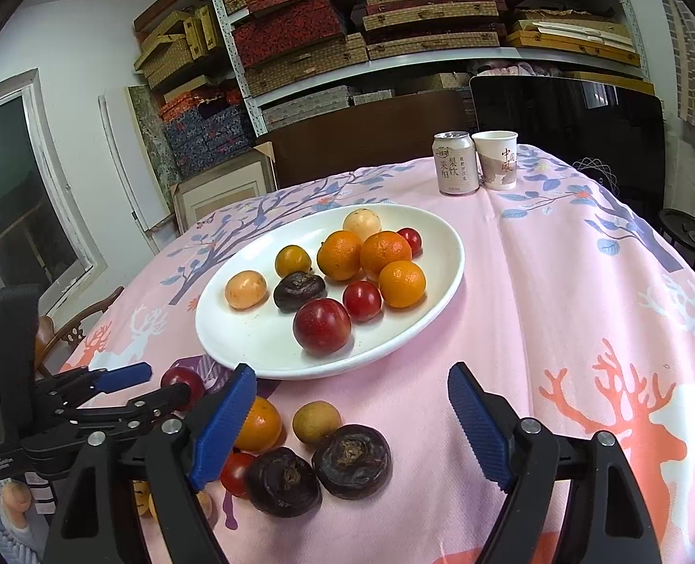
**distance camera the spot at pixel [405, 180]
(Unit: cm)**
49.7 centimeters.

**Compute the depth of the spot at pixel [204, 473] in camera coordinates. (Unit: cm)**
6.1 centimeters.

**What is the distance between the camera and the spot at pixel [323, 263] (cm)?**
26.6 centimeters.

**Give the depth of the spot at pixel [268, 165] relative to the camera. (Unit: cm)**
116.9 centimeters.

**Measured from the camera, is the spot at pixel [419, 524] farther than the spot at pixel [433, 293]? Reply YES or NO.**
NO.

